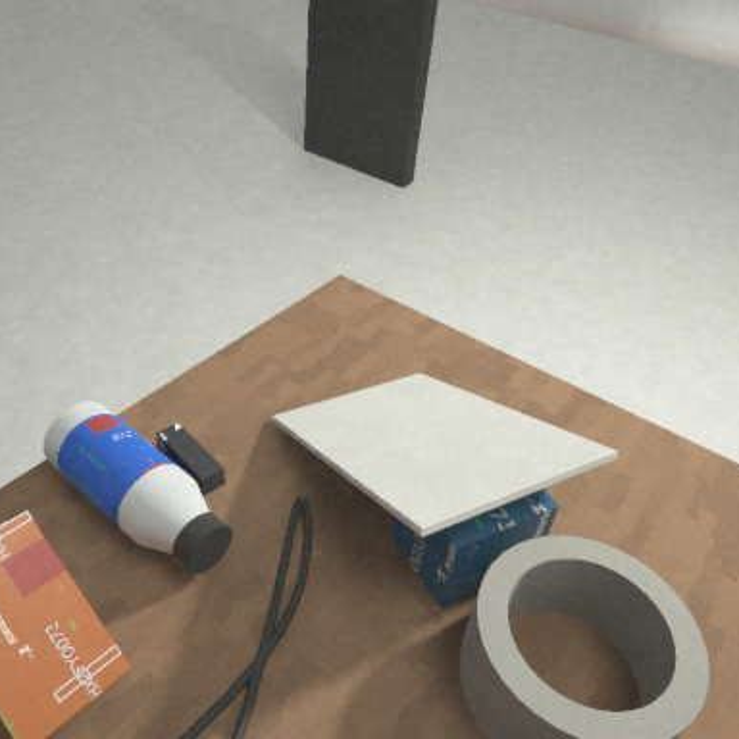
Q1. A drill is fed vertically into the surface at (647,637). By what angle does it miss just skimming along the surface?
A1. 0 degrees.

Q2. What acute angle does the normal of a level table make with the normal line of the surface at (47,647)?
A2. 37 degrees.

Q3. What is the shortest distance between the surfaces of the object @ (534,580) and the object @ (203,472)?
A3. 166 mm.

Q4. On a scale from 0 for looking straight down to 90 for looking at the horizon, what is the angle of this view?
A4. 51 degrees.

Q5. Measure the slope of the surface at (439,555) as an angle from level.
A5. 90 degrees.

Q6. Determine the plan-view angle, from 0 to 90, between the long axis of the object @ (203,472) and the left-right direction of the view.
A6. 46 degrees.

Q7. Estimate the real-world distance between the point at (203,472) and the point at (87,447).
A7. 67 mm.

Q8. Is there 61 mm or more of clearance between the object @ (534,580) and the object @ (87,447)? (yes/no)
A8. Yes.

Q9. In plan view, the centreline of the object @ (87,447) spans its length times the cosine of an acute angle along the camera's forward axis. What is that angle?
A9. 55 degrees.

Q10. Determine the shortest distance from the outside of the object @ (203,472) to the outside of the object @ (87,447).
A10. 10 mm.

